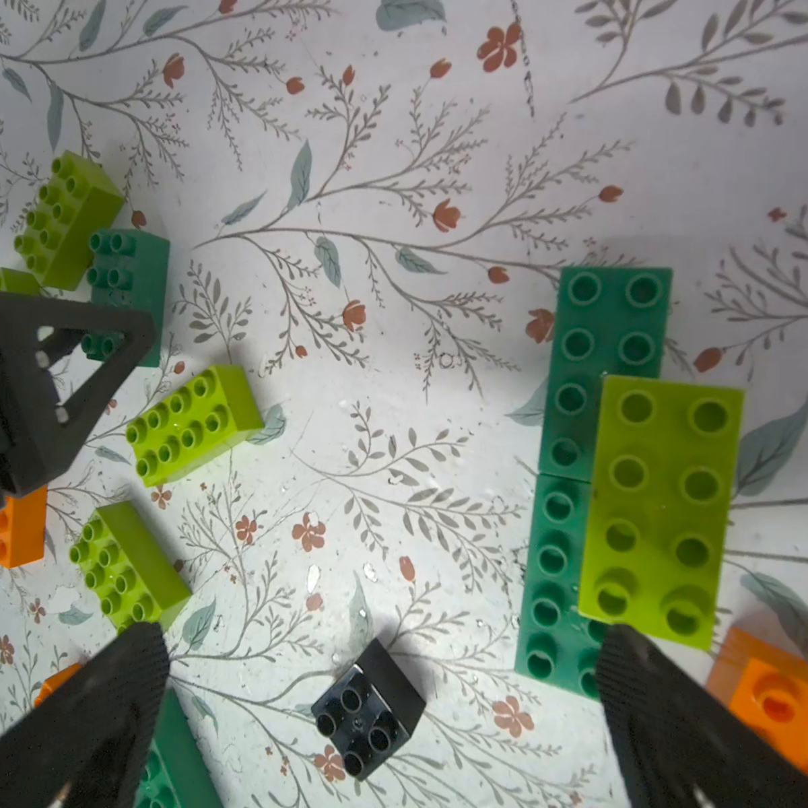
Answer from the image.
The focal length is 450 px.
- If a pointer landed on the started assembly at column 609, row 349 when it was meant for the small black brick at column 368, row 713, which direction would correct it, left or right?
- left
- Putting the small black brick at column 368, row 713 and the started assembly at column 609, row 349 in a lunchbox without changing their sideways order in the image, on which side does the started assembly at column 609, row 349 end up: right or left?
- right
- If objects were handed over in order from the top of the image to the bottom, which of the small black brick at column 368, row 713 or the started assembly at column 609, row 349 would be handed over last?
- the small black brick
